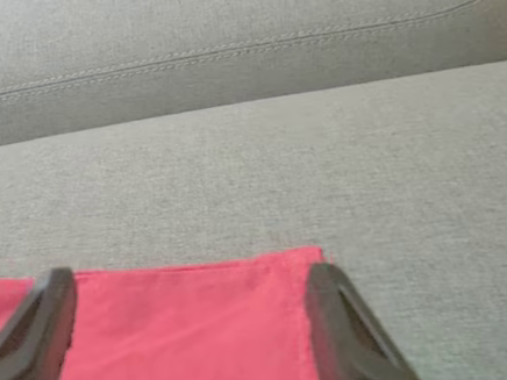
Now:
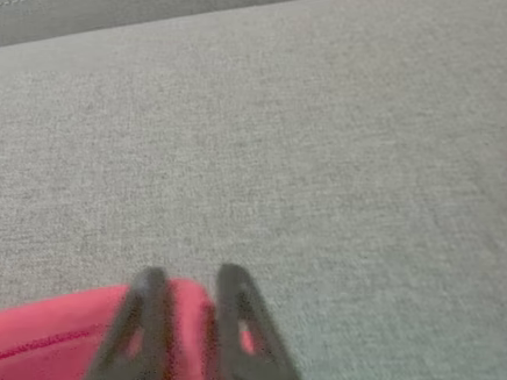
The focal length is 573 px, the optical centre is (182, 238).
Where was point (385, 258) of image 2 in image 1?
[469, 362]
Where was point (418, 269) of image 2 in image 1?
[502, 373]
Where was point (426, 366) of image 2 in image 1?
out of view
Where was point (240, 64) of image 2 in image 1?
[305, 156]
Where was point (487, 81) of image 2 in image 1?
out of view
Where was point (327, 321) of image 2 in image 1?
out of view
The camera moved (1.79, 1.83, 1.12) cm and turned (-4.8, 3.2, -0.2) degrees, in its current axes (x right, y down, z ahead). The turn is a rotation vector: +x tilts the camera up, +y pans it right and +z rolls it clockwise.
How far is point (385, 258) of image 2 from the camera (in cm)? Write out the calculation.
Same point in image 1: (469, 362)
Lens distortion: small
Corrected for the turn = (469, 362) rotated by (4.8, -3.2, 0.2) degrees = (426, 311)
Disparity in y = 311 - 258 = 53 px
Pixels from centre = 311 - 238 = 73 px
Depth = (focal length * move down - pixels from centre * move ahead) / disparity = (573 * 1.83 - 73 * 1.12) / 53 = (1048.59 - 81.76) / 53 = 966.83 / 53 = 18.2 cm
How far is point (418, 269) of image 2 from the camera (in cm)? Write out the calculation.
Same point in image 1: (502, 373)
Lens distortion: small
Corrected for the turn = (502, 373) rotated by (4.8, -3.2, 0.2) degrees = (456, 321)
Disparity in y = 321 - 269 = 52 px
Pixels from centre = 321 - 238 = 83 px
Depth = (focal length * move down - pixels from centre * move ahead) / disparity = (573 * 1.83 - 83 * 1.12) / 52 = (1048.59 - 92.96) / 52 = 955.63 / 52 = 18.4 cm
